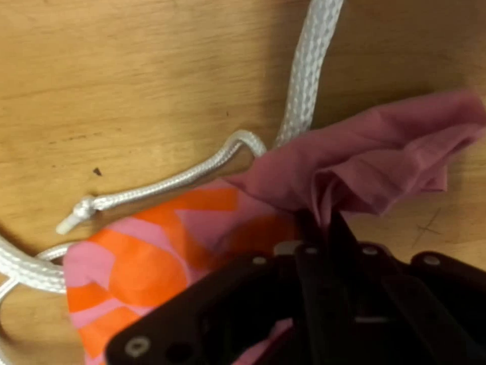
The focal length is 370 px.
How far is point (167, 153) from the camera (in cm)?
18.6
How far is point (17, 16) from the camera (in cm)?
16.7
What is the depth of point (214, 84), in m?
0.175
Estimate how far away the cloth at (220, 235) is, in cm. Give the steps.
Physical span ~ 20.6 cm
Opposite edges: (70, 312), (481, 103)
Span in pixels = sqrt((481 - 70)**2 + (312 - 103)**2) = 461 px
Distance = focal length * physical span / span in pixels = 370 * 20.6 / 461 = 16.5 cm
